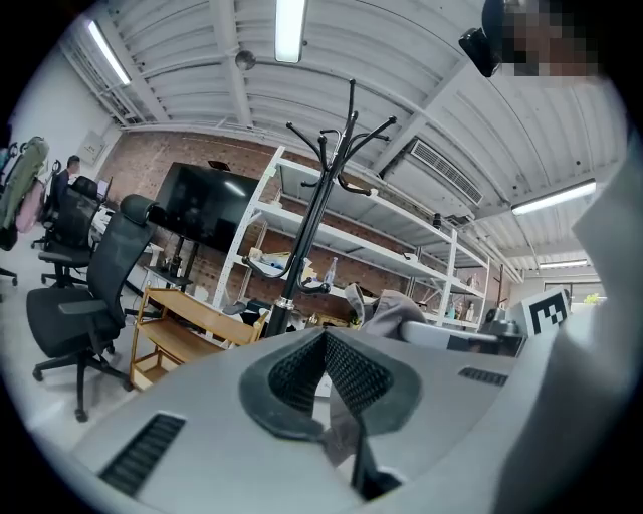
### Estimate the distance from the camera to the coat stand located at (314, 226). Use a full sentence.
Relative to the camera, the coat stand located at (314, 226) sits at a depth of 397 mm.

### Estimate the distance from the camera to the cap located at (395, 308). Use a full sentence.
Relative to the camera, the cap located at (395, 308) sits at a depth of 156 mm.

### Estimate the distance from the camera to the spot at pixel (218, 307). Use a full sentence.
Relative to the camera, the spot at pixel (218, 307) sits at a depth of 905 mm.

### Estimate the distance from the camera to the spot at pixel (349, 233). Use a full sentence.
Relative to the camera, the spot at pixel (349, 233) sits at a depth of 1784 mm.

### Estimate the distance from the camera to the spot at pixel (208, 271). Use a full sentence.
Relative to the camera, the spot at pixel (208, 271) sits at a depth of 1470 mm.

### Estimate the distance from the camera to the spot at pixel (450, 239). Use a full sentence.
Relative to the camera, the spot at pixel (450, 239) sits at a depth of 1324 mm.

